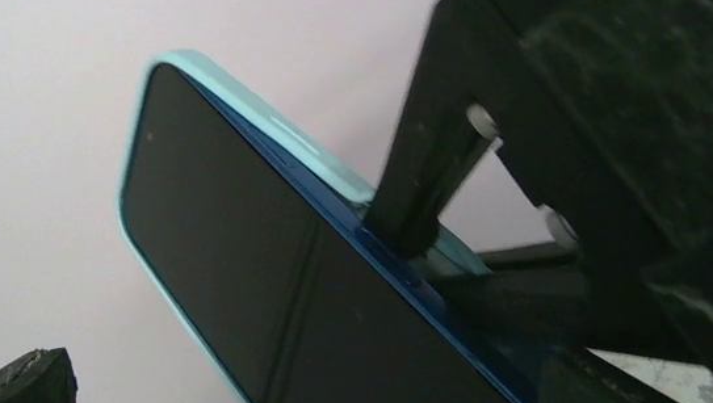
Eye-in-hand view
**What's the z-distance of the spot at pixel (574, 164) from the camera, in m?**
Roughly 0.080 m from the viewpoint.

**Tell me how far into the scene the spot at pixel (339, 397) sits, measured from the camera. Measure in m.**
Approximately 0.133 m.

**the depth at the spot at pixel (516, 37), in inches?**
Depth: 3.2 in.

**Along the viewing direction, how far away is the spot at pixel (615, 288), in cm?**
The depth is 8.6 cm.

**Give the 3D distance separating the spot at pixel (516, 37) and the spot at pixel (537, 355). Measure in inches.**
approx 2.3 in

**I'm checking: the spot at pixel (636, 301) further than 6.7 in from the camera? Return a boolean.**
false

